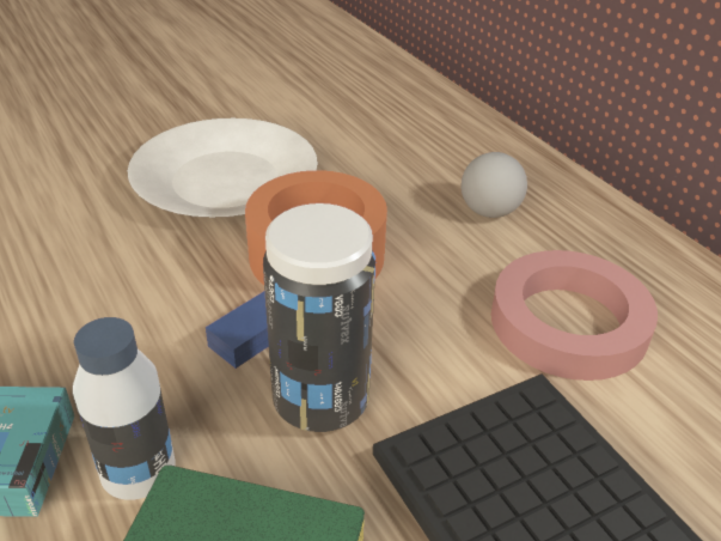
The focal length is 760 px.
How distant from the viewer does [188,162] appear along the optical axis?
729mm

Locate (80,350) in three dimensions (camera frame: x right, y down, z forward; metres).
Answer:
(-0.142, 0.040, 0.386)

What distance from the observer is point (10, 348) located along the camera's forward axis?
21.18 inches

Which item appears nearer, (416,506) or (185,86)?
(416,506)

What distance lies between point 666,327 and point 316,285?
11.87 inches

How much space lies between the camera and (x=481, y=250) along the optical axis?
639 mm

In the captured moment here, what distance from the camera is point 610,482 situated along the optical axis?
444 millimetres

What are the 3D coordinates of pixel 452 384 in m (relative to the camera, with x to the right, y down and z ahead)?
(0.063, 0.078, 0.523)

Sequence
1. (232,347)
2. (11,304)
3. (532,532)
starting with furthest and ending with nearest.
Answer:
(11,304), (232,347), (532,532)

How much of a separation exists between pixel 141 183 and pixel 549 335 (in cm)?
37.6

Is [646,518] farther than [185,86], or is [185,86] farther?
[185,86]

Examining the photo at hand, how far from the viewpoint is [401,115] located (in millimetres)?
821

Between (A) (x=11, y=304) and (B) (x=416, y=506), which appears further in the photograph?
(A) (x=11, y=304)

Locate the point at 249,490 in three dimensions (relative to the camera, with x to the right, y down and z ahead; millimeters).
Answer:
(-60, 118, 410)

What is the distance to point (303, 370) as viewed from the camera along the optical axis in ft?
1.467

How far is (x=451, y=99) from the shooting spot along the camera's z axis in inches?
33.53

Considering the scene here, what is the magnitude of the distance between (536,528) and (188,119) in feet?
1.840

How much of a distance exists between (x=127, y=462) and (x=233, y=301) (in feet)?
0.598

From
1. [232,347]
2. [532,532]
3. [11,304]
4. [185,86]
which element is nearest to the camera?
[532,532]

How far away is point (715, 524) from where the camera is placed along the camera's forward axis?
0.444 metres

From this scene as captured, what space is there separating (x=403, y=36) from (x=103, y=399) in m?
1.035

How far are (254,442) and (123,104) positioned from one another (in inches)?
19.17

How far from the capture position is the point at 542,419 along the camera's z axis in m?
0.483
